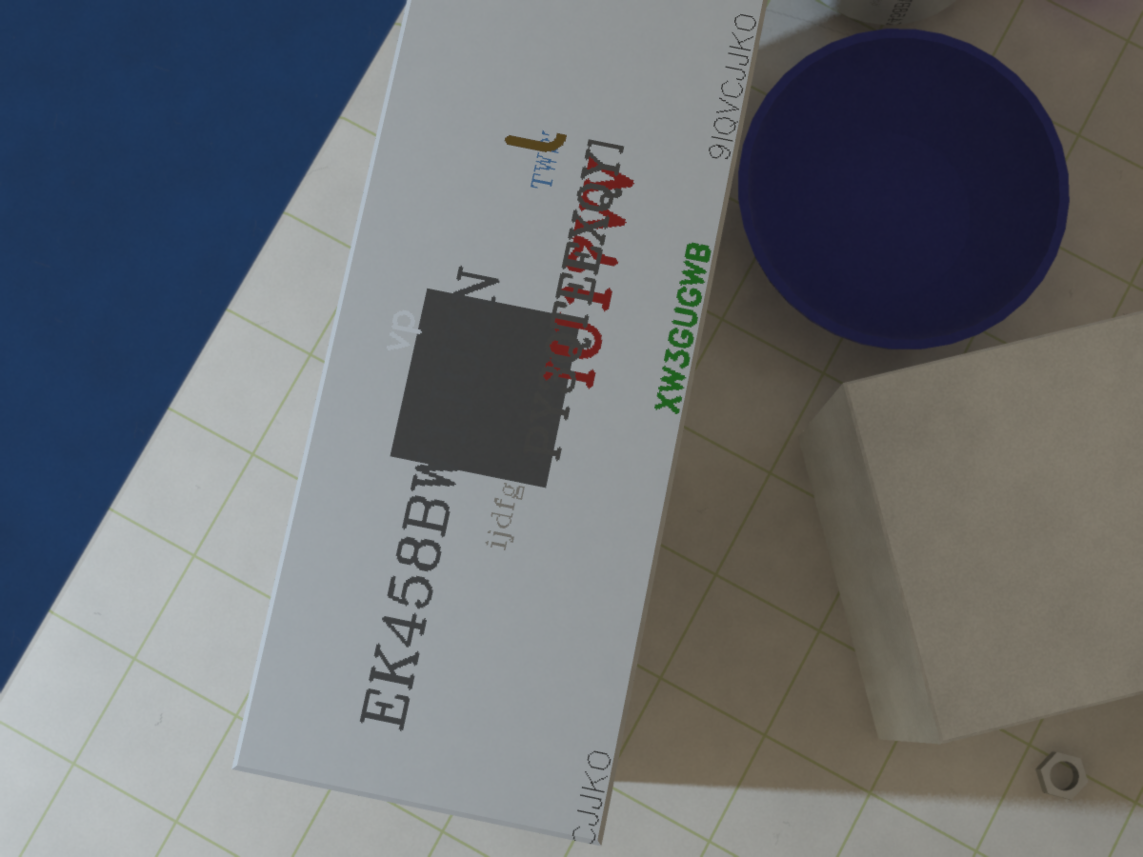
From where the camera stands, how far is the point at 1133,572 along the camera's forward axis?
48.2 centimetres

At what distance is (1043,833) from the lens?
567mm

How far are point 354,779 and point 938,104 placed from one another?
0.377m

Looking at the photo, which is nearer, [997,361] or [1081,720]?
[997,361]

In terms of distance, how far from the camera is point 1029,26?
0.607 m

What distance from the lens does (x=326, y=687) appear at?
283mm

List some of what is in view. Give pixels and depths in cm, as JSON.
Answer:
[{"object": "box", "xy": [503, 408], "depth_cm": 29.0}]

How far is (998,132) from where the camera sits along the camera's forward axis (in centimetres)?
58.4

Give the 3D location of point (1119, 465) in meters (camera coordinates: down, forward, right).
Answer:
(0.010, 0.486, 0.144)

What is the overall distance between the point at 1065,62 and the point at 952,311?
0.320 ft

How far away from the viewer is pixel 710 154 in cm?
29.7

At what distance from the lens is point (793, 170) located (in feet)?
1.939

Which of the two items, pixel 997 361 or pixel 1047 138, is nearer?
pixel 997 361

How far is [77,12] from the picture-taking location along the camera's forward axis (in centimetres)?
143.7

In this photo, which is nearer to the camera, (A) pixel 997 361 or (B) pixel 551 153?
(B) pixel 551 153

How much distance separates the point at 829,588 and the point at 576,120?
30.9cm

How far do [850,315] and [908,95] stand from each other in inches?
2.95

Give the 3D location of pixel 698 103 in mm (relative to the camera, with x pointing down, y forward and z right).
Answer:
(-52, 298, 21)
